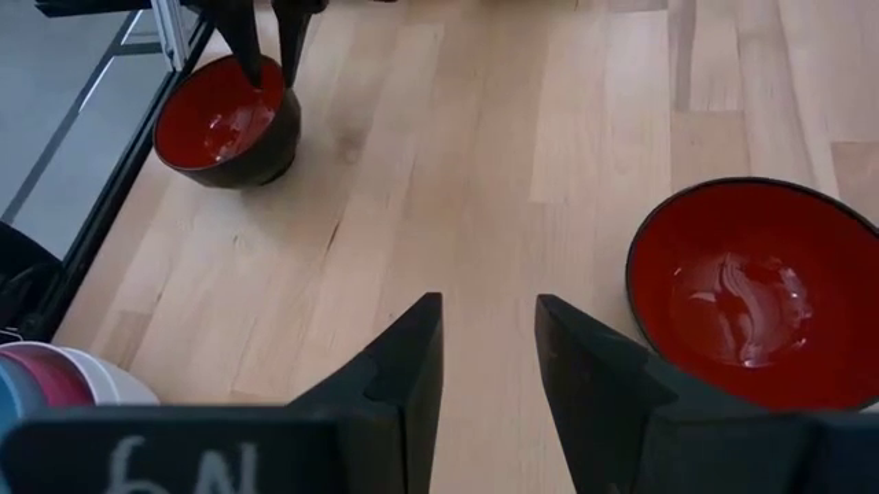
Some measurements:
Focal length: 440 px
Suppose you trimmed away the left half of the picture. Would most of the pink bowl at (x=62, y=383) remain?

No.

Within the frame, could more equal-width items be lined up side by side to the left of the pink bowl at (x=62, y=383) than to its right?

No.

